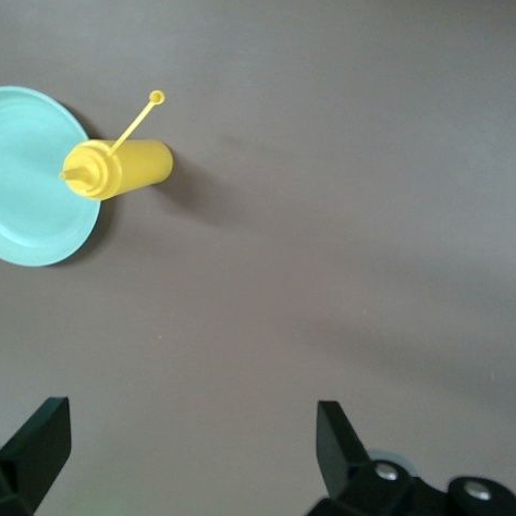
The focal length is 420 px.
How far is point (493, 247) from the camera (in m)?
0.421
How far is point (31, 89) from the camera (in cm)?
46.4
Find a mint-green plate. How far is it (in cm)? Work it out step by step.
Position in the image: (10, 137)
Opposite edges: (3, 87), (33, 265)
Span in pixels = √((33 - 3)² + (265 - 87)²) = 181 px
Real span ≈ 19.8 cm
Distance = focal length · real span / span in pixels = 420 · 19.8 / 181 = 45.9 cm
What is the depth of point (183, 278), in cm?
49.1
